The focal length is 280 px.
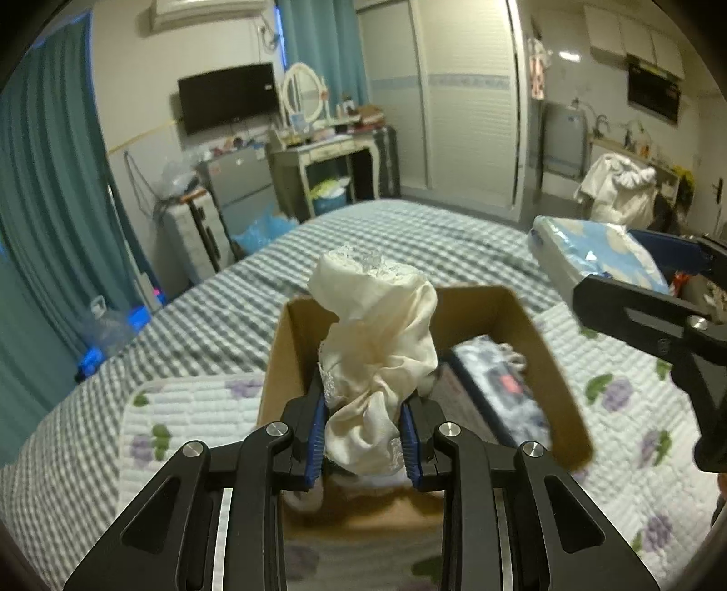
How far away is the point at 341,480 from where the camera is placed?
167 millimetres

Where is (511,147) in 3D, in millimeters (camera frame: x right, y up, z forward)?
(1103, 1160, 1595)

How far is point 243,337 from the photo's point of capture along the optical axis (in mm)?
337

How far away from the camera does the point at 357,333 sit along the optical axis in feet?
0.347

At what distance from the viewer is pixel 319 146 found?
5.463 ft

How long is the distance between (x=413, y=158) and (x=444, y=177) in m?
0.350

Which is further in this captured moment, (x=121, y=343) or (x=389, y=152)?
(x=389, y=152)

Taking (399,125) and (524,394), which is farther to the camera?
(399,125)

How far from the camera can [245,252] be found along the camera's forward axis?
1473mm

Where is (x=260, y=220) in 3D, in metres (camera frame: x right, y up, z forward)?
(-0.533, 0.451, 1.368)

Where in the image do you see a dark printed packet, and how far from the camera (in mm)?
[495,387], 187 mm

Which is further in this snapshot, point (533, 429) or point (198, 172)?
point (198, 172)

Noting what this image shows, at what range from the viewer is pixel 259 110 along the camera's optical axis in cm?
155.1

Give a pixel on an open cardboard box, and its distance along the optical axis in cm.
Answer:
(540, 345), 19.6 cm

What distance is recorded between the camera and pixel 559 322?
302 mm

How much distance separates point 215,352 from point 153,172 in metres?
1.724

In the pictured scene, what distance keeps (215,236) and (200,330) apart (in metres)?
1.320

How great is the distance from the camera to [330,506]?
0.640ft

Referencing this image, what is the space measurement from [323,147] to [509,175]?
1.386 m
